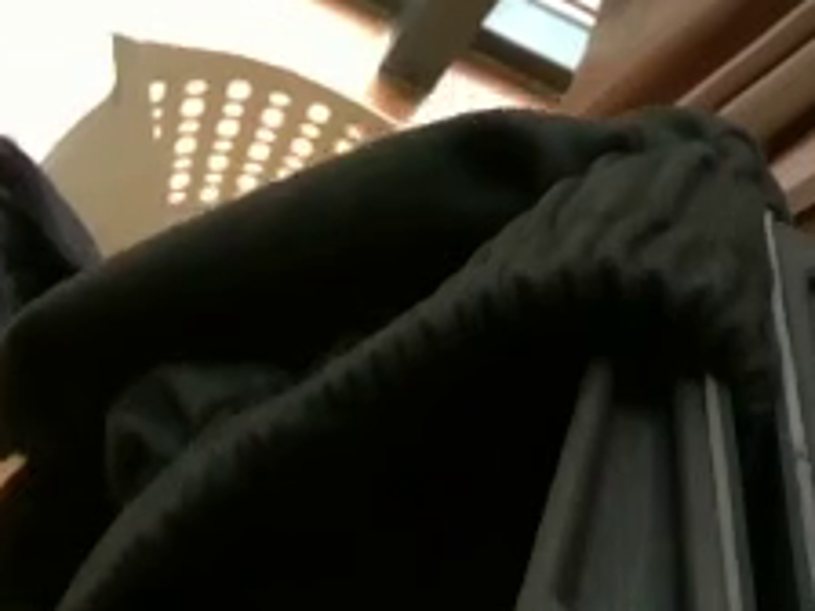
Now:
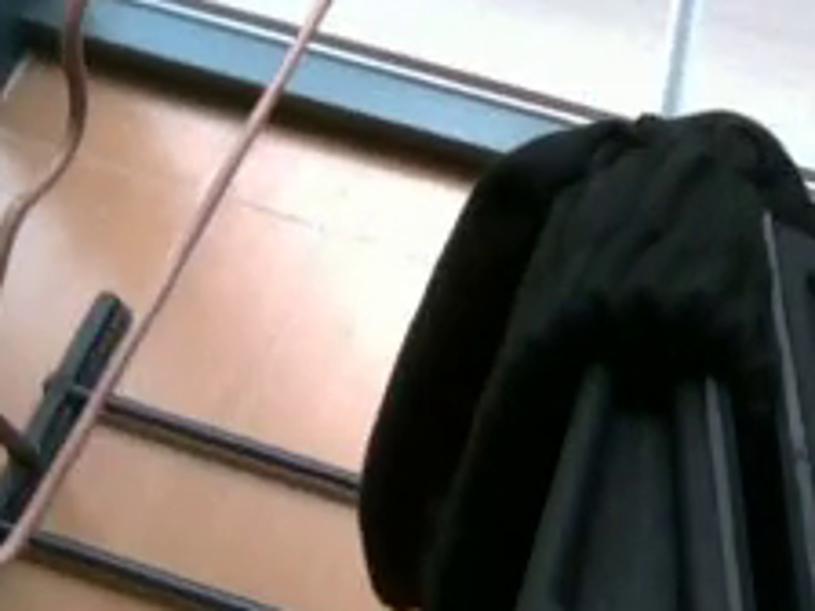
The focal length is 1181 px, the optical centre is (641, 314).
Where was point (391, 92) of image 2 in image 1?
out of view
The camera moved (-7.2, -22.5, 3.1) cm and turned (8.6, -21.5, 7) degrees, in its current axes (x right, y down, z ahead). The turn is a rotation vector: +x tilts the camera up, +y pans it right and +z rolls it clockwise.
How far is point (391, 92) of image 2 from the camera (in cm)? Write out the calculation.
In image 1: out of view, so can't triangulate
Depth by eye ≈ 151.8 cm
